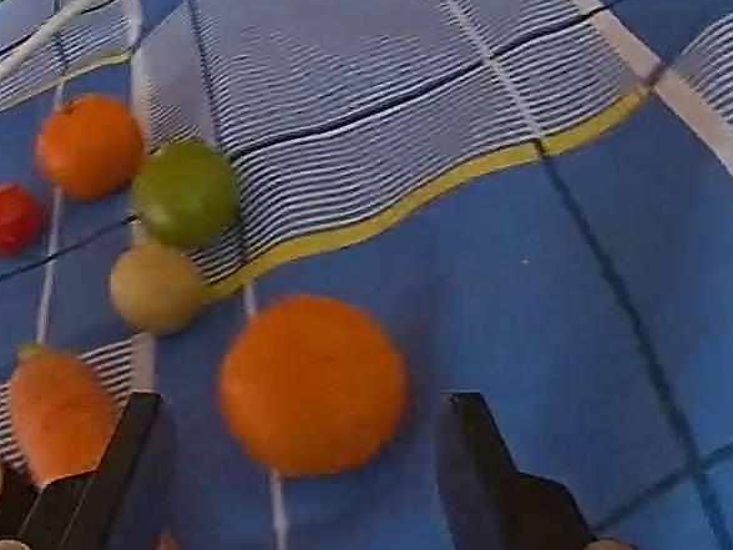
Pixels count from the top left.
Q1. To widen the gap between the orange at pixel x=312, y=385 and the carrot by moving only the orange at pixel x=312, y=385, should it be shoved left or right in the image?
A1. right

Q2. Passing an item from the spot of the orange at pixel x=312, y=385 to the spot of the tomato at pixel x=4, y=216, which image direction does it move: left or right?
A2. left

Q3. If the items were listed from top to bottom as they appear in the image, would the tomato at pixel x=4, y=216 come after the carrot?
A3. no

